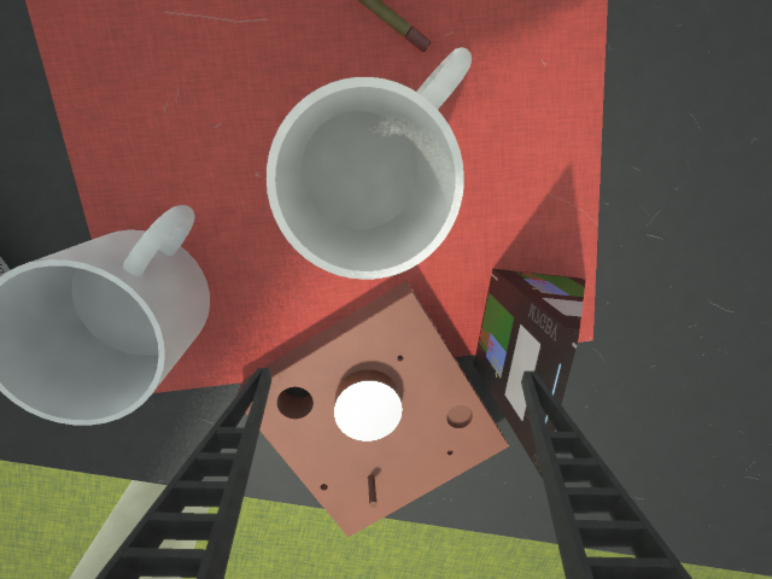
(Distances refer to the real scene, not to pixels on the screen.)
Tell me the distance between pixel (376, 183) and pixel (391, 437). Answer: 17.2 centimeters.
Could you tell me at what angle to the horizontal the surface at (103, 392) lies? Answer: 90 deg.
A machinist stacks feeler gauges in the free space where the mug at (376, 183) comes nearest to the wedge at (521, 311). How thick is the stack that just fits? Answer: 7.0 centimeters.
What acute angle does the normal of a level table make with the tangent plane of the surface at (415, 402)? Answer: 90 deg.
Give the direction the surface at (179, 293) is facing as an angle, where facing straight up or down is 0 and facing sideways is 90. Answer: 90 deg.
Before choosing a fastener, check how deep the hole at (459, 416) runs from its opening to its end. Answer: 0.5 centimeters.
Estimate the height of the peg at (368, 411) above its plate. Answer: 1.6 centimeters.
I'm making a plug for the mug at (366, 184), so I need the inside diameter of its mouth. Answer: 7.7 centimeters.
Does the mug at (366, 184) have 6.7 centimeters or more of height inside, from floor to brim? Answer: Yes.
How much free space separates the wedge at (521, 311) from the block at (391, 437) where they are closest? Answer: 0.9 centimeters.
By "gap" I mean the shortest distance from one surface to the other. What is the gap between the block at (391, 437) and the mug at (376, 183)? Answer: 3.8 centimeters.
